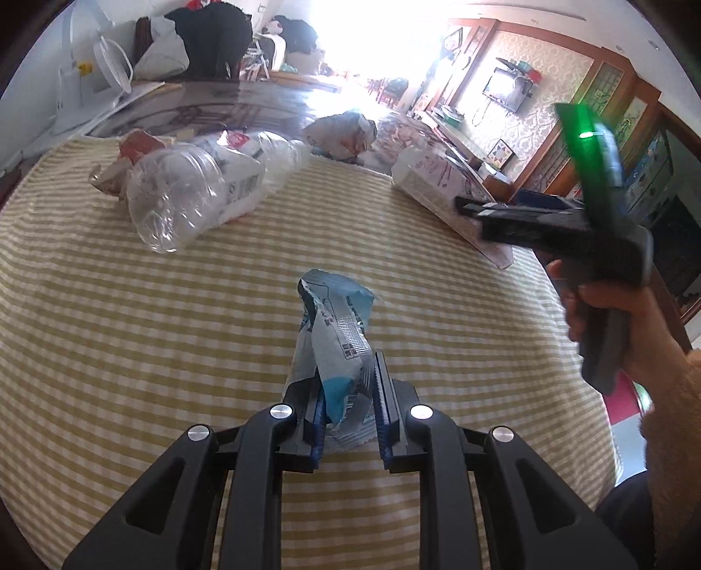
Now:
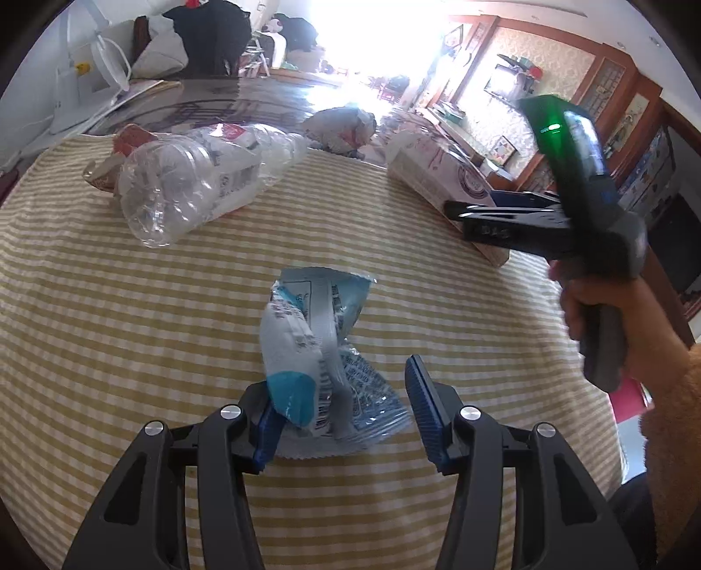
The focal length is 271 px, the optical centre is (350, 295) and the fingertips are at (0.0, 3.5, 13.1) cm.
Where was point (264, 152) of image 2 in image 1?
[268, 159]
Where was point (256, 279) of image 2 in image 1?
[261, 284]
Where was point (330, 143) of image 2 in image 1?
[331, 149]
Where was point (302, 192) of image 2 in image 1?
[305, 199]
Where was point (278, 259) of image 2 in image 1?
[283, 265]
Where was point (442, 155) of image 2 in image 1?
[450, 170]
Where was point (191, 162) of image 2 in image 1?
[199, 170]
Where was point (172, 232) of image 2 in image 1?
[181, 238]
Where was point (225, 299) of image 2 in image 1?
[232, 303]
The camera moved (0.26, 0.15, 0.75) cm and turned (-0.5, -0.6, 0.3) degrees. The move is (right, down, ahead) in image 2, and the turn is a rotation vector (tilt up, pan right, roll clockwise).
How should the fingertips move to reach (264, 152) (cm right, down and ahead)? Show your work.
In image 1: (268, 159)
Lens distortion: too large to triangulate
Depth ≈ 16.1 cm
Right of the camera ≈ -5.9 cm
Down from the camera ≈ -9.9 cm
Offset = (right, down, depth) - fingertips = (-5.9, -9.9, 16.1) - (0.0, 3.5, 13.1) = (-5.9, -13.4, 3.0) cm
Between the fingers? no
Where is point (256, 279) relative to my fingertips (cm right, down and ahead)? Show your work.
In image 1: (261, 284)
Lens distortion: small
Corrected for the turn = (261, 284) rotated by (0.5, 0.6, -0.3) degrees = (264, 282)
Parallax in x = 264 - 256 = 8 px, too small to triangulate
Depth ≈ 15.0 cm
Right of the camera ≈ -5.5 cm
Down from the camera ≈ -0.9 cm
Offset = (right, down, depth) - fingertips = (-5.5, -0.9, 15.0) - (0.0, 3.5, 13.1) = (-5.5, -4.4, 1.9) cm
Between the fingers? no
